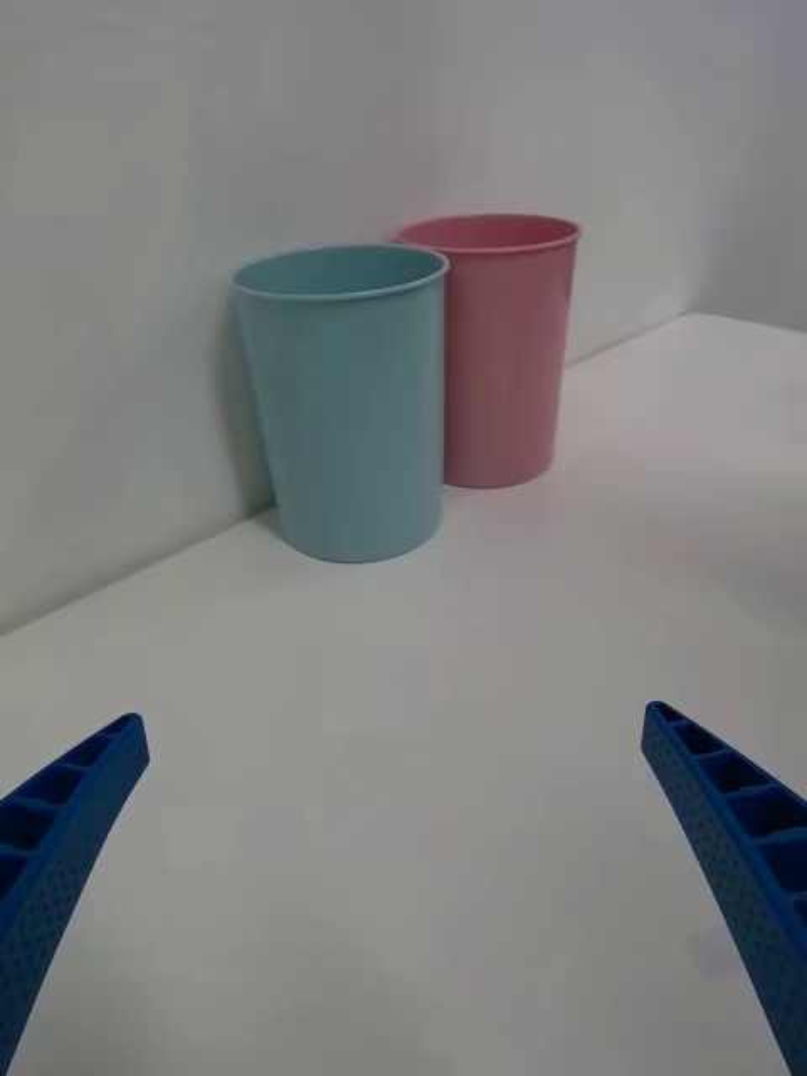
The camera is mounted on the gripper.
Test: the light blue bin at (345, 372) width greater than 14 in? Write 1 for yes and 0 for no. 0
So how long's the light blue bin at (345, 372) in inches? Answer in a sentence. The physical length of the light blue bin at (345, 372) comes to roughly 10.4 in.
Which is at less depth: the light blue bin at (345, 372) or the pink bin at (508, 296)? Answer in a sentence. Looking at the light blue bin at (345, 372) and the pink bin at (508, 296), the camera sits closer to the light blue bin.
